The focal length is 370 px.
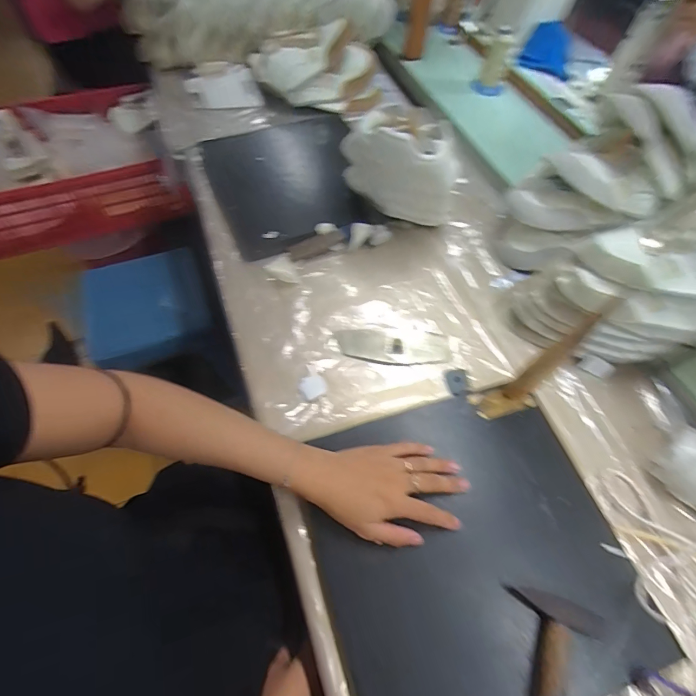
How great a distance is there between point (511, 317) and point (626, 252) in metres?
0.16

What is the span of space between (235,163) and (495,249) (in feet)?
1.60

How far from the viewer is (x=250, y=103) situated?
0.78 metres

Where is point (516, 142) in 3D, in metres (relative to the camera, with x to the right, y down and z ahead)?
(0.423, -0.518, 0.936)

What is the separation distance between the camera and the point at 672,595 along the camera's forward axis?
0.39 metres

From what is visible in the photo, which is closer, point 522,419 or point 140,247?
point 522,419

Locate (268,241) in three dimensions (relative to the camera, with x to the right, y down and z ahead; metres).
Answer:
(-0.126, -0.169, 0.591)

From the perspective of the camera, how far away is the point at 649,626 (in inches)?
13.84

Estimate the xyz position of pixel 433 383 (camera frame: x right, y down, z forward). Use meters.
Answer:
(0.114, 0.047, 0.497)

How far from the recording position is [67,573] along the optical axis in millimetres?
314

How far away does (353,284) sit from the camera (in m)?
0.58

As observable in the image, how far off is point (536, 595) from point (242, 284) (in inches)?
20.78

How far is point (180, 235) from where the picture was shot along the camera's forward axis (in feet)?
3.61

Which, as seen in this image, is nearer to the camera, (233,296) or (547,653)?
(547,653)

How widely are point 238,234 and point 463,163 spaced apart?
412 mm

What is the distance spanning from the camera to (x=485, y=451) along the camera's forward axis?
1.450 ft

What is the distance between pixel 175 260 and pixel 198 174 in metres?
0.31

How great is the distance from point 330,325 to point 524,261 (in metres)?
0.33

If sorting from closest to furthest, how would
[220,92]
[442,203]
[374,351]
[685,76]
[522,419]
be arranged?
[522,419]
[374,351]
[442,203]
[220,92]
[685,76]

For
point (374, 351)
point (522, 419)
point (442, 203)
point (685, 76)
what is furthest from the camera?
point (685, 76)

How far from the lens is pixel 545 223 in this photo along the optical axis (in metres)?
0.59

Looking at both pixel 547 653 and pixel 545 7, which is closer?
pixel 547 653

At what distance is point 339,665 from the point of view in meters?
0.35
